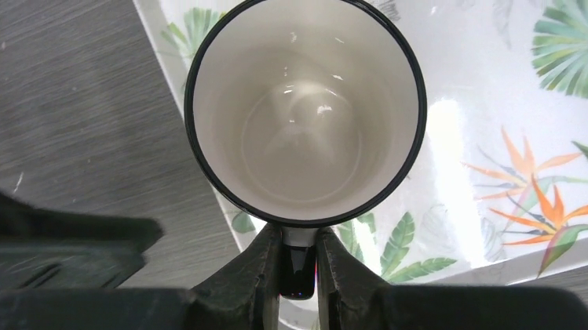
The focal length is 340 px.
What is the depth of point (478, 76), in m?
0.230
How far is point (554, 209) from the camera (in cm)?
23.8
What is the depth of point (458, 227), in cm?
25.2
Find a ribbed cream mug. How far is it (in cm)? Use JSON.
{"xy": [303, 117], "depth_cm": 14.7}
